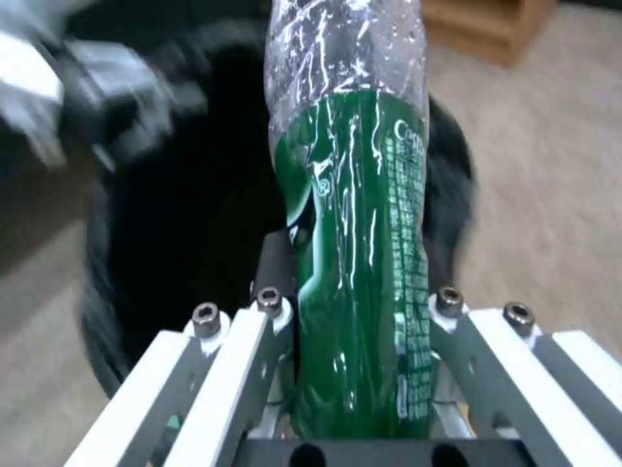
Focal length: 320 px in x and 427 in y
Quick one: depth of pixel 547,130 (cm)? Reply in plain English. The camera is separated from pixel 547,130 by 74.0 cm.
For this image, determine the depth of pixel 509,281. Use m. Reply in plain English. From where the picture was taken, pixel 509,281 is about 0.540 m away.
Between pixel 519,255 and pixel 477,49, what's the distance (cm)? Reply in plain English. The Euclidean distance from pixel 519,255 to pixel 477,49 measures 56.2 cm.
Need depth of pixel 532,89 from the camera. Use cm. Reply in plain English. The estimated depth of pixel 532,89 from the camera is 84.0 cm.
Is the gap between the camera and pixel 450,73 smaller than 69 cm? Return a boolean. false
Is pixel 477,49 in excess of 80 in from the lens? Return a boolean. false
